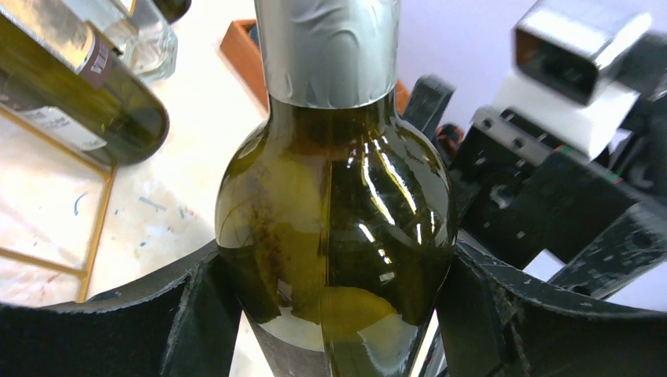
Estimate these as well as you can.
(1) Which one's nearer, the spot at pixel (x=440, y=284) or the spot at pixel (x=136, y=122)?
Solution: the spot at pixel (x=440, y=284)
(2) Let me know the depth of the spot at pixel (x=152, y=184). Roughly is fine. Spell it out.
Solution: thirty-two centimetres
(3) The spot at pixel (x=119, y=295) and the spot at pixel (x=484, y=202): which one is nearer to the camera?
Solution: the spot at pixel (x=119, y=295)
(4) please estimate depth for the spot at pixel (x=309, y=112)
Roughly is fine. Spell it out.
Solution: seven centimetres
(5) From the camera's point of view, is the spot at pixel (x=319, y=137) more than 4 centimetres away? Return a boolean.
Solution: true
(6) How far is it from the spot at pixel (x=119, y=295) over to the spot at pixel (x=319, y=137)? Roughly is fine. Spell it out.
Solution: six centimetres
